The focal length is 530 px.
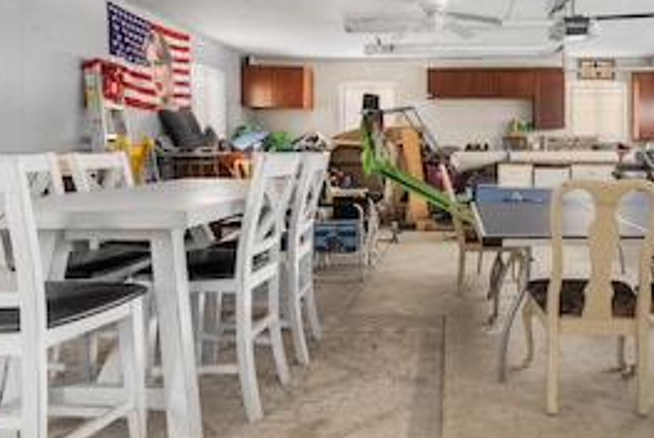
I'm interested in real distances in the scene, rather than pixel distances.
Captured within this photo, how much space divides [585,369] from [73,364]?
9.13ft

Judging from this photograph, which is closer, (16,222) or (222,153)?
(16,222)

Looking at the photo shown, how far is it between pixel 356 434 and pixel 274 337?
2.19ft

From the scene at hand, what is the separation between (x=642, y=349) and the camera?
2.18 m

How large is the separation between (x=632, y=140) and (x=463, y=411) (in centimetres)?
718

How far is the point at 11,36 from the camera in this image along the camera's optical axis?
4.52 m

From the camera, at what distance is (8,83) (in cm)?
453

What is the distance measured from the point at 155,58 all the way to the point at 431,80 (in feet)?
13.1

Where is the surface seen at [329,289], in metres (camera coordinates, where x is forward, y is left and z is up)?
(4.66, -0.12, -0.54)

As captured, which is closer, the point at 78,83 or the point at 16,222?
the point at 16,222

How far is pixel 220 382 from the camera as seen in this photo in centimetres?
305

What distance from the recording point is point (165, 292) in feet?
7.53

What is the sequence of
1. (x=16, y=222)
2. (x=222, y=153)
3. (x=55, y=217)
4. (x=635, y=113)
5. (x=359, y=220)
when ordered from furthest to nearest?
1. (x=635, y=113)
2. (x=222, y=153)
3. (x=359, y=220)
4. (x=55, y=217)
5. (x=16, y=222)

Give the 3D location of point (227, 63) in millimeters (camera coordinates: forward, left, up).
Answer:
(8223, 1317, 2390)

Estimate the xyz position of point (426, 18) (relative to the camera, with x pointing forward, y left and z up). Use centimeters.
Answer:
(516, -108, 208)

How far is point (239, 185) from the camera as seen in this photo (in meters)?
3.32

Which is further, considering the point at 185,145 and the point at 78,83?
the point at 185,145

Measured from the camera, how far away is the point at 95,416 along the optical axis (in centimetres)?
233

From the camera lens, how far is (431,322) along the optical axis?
3.66 meters

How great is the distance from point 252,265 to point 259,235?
0.46ft

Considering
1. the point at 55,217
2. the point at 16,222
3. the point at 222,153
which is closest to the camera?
the point at 16,222

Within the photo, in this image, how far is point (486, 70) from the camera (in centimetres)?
788

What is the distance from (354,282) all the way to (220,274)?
236cm
